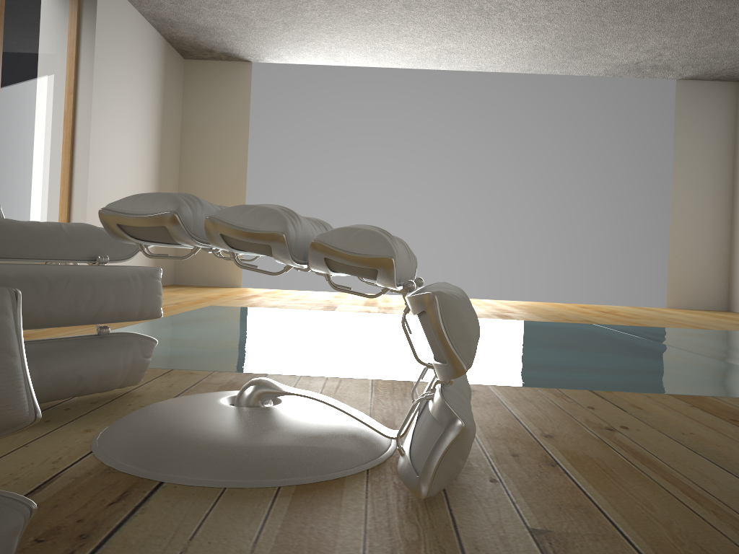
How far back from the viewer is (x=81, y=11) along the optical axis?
4836mm

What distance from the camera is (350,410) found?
1174 mm

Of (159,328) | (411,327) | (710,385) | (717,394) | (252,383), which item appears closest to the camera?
(252,383)

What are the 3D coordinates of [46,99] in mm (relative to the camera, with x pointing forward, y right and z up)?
(4467, -2255, 1108)

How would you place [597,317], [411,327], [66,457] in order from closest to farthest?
1. [66,457]
2. [411,327]
3. [597,317]

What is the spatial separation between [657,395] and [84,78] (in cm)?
458

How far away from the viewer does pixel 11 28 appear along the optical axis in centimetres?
401

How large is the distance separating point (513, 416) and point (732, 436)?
18.0 inches

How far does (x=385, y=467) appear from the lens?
1.05 m

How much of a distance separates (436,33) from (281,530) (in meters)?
5.61

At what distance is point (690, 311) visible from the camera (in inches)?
248

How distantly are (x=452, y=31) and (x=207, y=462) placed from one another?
5.42 metres

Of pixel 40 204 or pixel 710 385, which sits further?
pixel 40 204

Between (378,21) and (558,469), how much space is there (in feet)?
16.8

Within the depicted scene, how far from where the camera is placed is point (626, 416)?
59.7 inches

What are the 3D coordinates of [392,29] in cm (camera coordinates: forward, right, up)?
(576, 21, 206)

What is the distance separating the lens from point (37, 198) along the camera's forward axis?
4.40m

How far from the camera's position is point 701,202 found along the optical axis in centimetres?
683

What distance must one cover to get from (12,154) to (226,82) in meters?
3.18

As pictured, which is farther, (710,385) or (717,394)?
(710,385)

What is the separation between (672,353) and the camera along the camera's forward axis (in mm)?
2794

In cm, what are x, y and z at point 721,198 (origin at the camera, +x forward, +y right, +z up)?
(682, 375, 63)

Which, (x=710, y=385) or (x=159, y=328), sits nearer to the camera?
(x=710, y=385)
